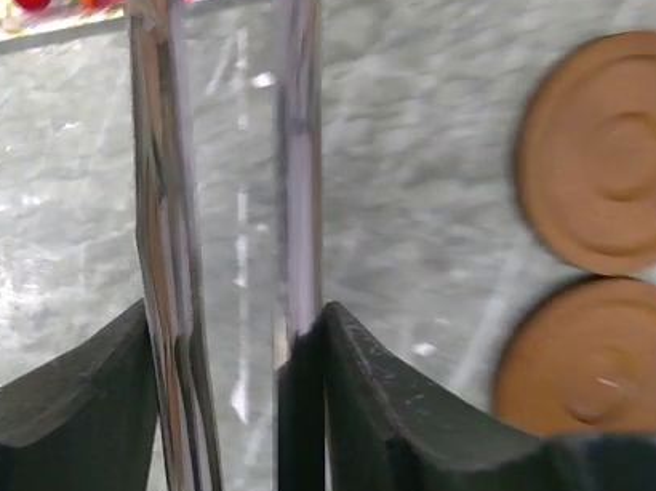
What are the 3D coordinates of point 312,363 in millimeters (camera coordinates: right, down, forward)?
(-3, 24, 126)

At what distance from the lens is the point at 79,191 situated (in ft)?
0.80

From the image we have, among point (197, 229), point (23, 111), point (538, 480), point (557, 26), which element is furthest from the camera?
point (557, 26)

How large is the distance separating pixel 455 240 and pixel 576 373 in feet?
0.30

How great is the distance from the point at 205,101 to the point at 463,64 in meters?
0.11

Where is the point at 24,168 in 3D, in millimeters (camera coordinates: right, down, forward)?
(-120, -30, 237)

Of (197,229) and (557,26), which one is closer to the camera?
(197,229)

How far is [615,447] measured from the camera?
35mm

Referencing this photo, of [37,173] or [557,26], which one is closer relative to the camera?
[37,173]

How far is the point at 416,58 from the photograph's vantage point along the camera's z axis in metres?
0.27

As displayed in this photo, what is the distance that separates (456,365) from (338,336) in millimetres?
201

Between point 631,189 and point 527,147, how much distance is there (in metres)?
0.06

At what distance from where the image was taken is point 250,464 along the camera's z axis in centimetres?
28.9

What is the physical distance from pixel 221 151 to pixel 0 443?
203mm

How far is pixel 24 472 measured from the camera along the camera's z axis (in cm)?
6.3

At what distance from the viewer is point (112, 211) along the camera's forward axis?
249mm

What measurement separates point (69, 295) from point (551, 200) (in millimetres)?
214

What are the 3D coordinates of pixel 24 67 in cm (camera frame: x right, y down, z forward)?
(-11.7, -6.9, 23.0)

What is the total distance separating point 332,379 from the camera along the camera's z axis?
119 mm

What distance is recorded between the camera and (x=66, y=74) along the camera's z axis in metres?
0.23

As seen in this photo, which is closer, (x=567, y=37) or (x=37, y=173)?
(x=37, y=173)

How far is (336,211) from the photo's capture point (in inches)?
10.79

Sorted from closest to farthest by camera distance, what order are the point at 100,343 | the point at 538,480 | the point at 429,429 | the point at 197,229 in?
the point at 538,480 < the point at 429,429 < the point at 100,343 < the point at 197,229
